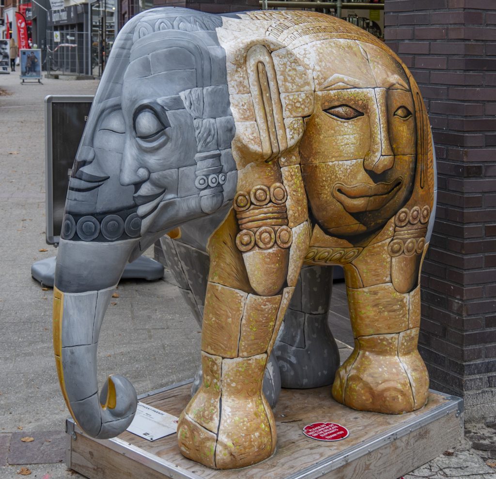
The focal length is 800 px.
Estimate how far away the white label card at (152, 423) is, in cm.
340.4
